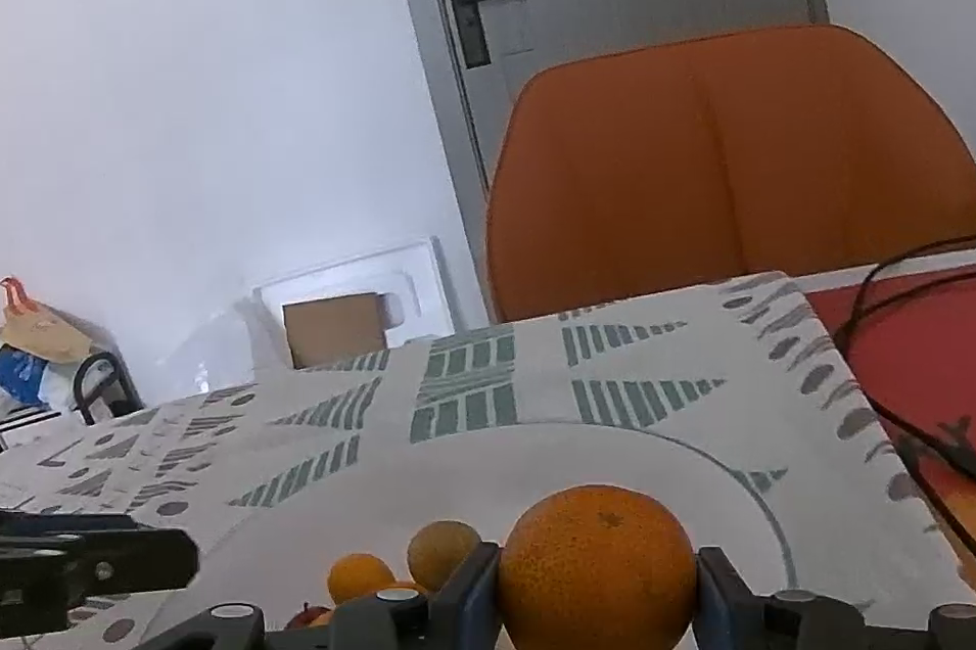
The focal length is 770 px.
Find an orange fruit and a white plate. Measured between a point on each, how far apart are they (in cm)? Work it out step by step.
Orange fruit: at (594, 591), depth ≈ 11.3 cm
White plate: at (486, 476), depth ≈ 27.9 cm
Offset across the image ≈ 4.2 cm
Depth offset = 27.9 - 11.3 = 16.6 cm
Total distance = sqrt(offset across the image^2 + depth offset^2) = sqrt(4.2^2 + 16.6^2) = 17.1 cm
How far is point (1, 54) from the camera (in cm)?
134.3
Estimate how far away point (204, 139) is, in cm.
151.1
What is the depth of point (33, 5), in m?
1.308
